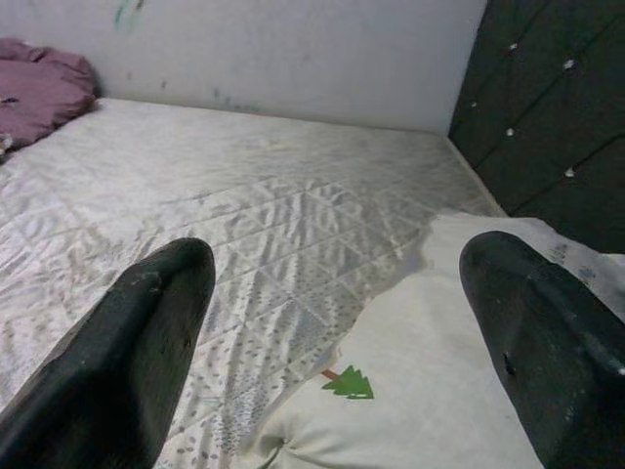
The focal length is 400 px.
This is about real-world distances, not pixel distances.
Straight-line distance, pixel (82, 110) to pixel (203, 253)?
139.4 cm
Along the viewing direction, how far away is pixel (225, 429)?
47.0 cm
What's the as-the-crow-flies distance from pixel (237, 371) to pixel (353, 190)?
59.4 cm
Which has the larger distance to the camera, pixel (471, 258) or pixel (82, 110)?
pixel (82, 110)
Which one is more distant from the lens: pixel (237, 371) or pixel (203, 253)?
pixel (237, 371)
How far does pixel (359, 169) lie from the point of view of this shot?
111.9 cm
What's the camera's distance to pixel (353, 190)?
101.2 cm
